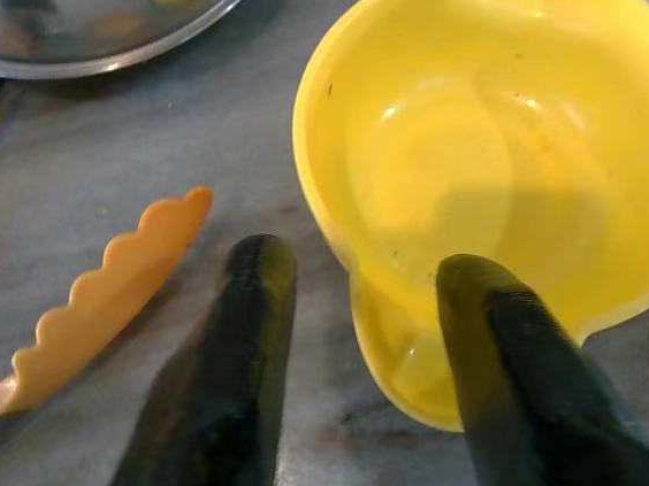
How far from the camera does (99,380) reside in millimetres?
158

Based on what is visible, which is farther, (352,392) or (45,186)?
(45,186)

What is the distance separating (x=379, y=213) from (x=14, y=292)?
0.135 m

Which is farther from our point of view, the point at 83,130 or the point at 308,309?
the point at 83,130

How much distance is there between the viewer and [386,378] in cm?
11.8

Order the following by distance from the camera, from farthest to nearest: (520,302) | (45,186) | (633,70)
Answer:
(45,186) > (633,70) > (520,302)

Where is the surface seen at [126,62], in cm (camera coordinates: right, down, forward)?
(-7.3, -6.7, 17.1)

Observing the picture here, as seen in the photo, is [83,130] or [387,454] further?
[83,130]

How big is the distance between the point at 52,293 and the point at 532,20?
0.186m

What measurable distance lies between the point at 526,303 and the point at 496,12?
0.357 feet

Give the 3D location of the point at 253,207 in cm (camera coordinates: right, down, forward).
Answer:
(-2.6, -1.3, 17.1)

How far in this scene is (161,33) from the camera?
17.1 cm

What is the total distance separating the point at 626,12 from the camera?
0.123 meters

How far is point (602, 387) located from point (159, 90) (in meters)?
0.187

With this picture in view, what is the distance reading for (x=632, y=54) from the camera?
12.8 centimetres

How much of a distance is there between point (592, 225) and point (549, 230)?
0.042 feet

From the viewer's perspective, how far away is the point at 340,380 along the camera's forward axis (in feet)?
0.492

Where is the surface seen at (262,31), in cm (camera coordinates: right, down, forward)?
(-2.6, -9.0, 19.5)

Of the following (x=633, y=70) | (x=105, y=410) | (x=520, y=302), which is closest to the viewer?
(x=520, y=302)

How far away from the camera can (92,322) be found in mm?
145

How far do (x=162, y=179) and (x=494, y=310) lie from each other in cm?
14.3

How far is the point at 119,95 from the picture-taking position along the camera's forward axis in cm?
19.2

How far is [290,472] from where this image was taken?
0.475 feet
